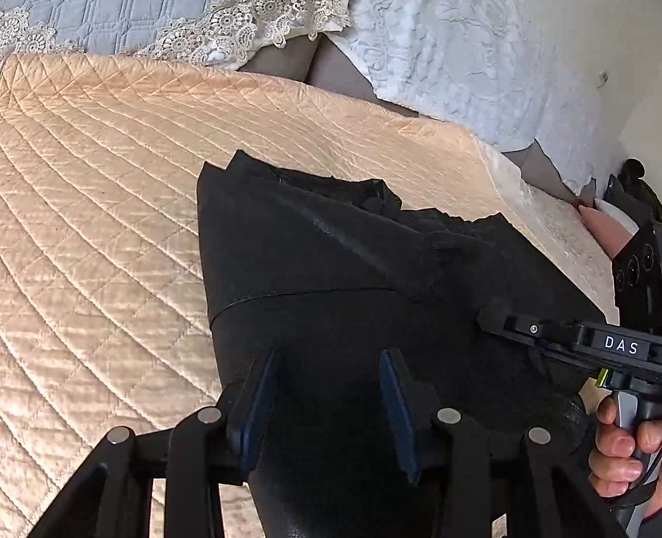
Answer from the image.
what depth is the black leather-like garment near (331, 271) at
Somewhere near 17.7 cm.
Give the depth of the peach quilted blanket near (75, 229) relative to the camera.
The depth is 16.9 cm.
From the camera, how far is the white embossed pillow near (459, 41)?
Depth: 49.2 cm.
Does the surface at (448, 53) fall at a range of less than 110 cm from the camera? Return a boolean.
true
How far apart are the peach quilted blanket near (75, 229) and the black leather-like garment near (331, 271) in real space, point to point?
approx 18.5 cm
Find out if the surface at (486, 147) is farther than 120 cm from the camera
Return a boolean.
false
